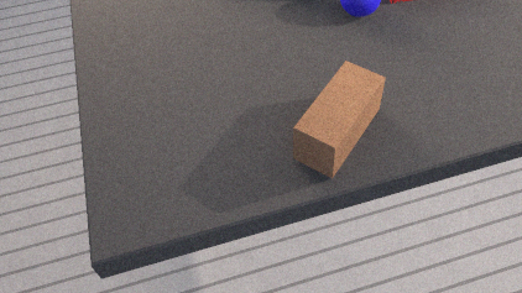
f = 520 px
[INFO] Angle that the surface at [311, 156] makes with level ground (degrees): 90
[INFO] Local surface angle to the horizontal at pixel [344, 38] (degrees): 0
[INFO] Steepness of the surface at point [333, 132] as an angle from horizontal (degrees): 0
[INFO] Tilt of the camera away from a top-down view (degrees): 35
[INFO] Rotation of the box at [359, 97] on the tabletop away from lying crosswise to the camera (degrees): 56
